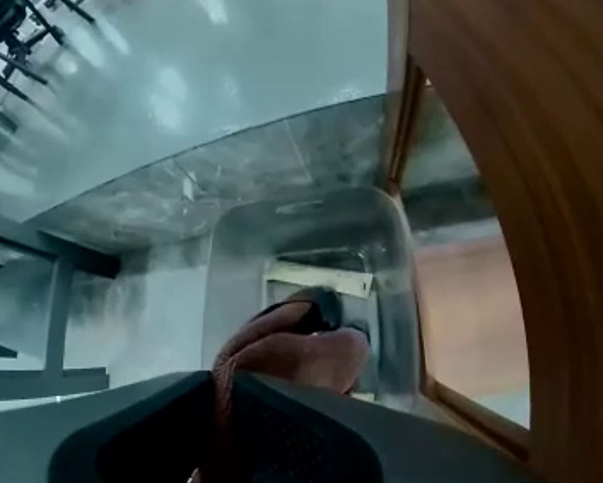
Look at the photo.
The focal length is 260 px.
Measure how far the basket at (245, 273) and the point at (422, 343) are from each other. Answer in centimeters. Roughly is fine. Format: JSON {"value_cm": 31}
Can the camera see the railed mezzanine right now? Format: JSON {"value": false}
How far is the point at (43, 173) to the point at (125, 52) in centimeters? Roughly is fine. Format: JSON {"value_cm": 42}
